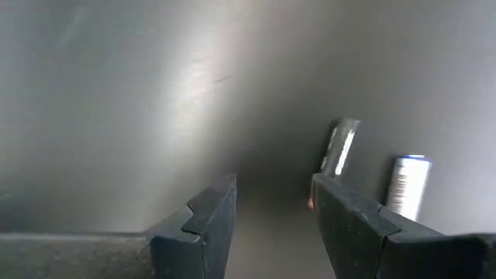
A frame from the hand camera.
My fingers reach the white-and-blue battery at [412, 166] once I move 6.2 cm right, 0.7 cm up and 0.4 cm forward.
